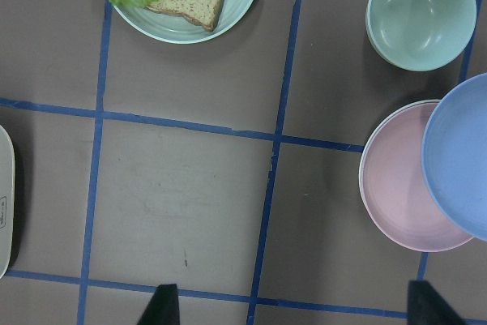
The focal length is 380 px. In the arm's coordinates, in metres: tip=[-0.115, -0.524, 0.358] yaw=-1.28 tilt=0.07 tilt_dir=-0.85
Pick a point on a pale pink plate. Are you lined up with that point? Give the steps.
Pale pink plate: pixel (399, 203)
Going straight down, the gripper lands at: (256, 174)
Error right in the image ≈ 0.201 m
Error up in the image ≈ -0.044 m
Image right, in the arm's axes = (cos(yaw), sin(yaw)) = (cos(-1.28), sin(-1.28)) = (0.287, -0.958)
Image up, in the arm's axes = (-sin(yaw), cos(yaw)) = (0.958, 0.287)
Move = error right · image right + error up · image up = 0.201 · (0.287, -0.958) + (-0.044) · (0.958, 0.287) = (0.016, -0.205) m
Goal = tip + move = (-0.115, -0.524) + (0.016, -0.205) = (-0.099, -0.729) m
Length of the move = √(0.016² + (-0.205)²) = 0.206 m
Lined up (within 0.02 m)? 0.206 ≥ 0.02, so no
